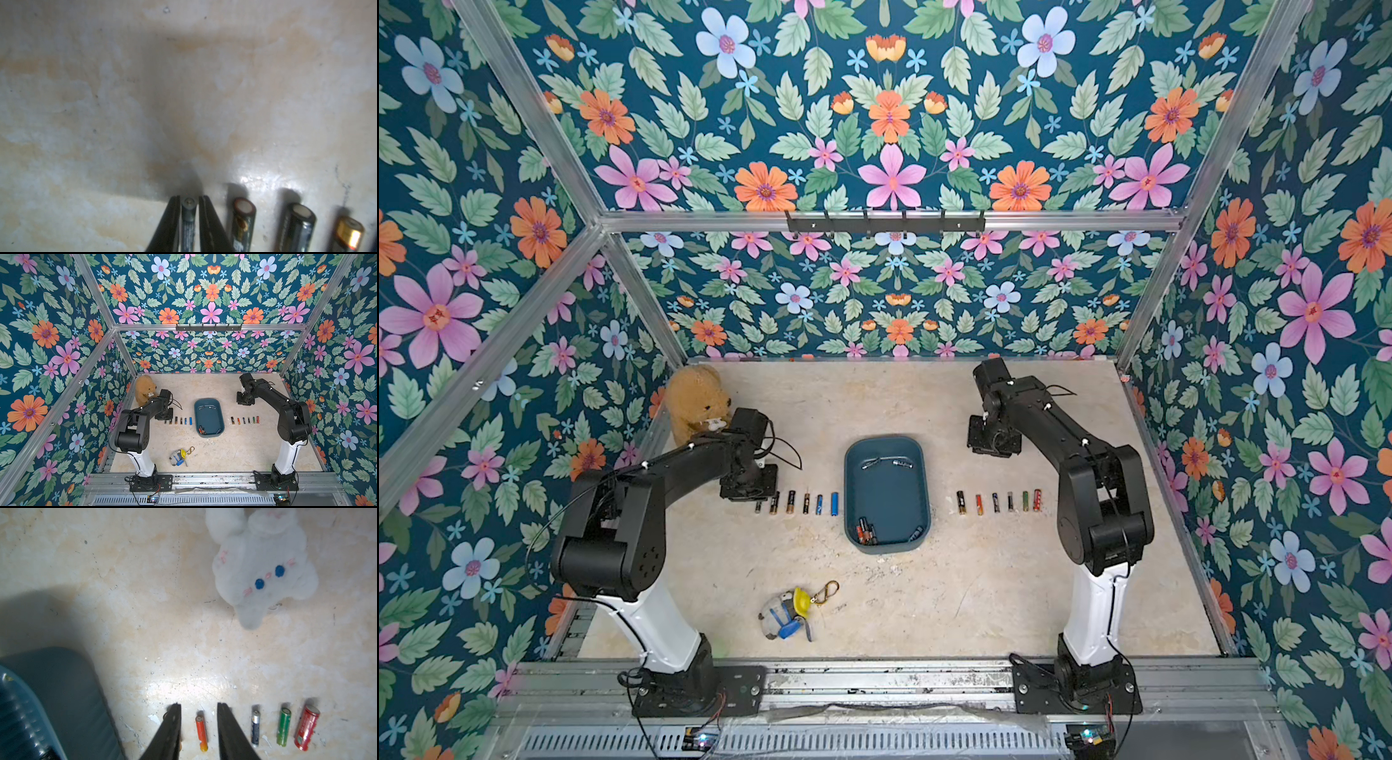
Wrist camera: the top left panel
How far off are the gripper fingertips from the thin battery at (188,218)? 0.009 metres
